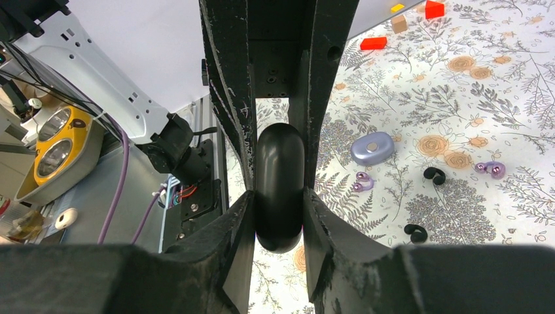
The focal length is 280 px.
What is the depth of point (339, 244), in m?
0.075
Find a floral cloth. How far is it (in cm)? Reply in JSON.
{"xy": [453, 88], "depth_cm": 45.1}
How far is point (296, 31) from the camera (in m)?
0.153
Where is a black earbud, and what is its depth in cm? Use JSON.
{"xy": [434, 173], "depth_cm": 37.1}
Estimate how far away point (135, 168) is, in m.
0.719
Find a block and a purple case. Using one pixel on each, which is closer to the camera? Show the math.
Block: at (376, 42), depth ≈ 60.0 cm
Purple case: at (372, 147), depth ≈ 41.3 cm
Compare the depths: 41.3 < 60.0
Closer: purple case
